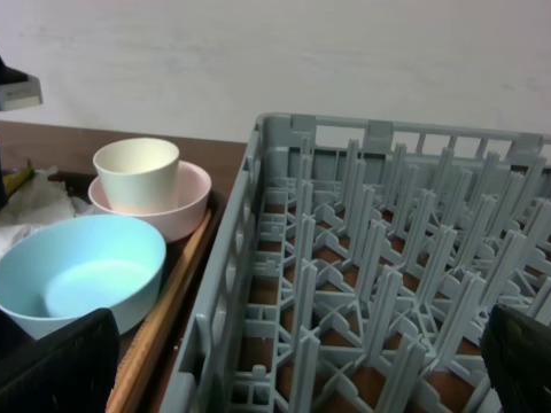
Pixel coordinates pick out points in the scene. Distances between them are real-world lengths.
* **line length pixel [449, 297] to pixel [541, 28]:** 401 mm
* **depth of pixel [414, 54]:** 506 mm
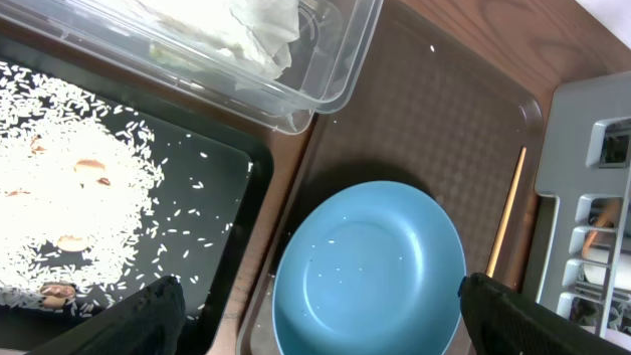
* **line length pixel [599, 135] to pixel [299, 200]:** 381 mm
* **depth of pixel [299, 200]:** 316 mm
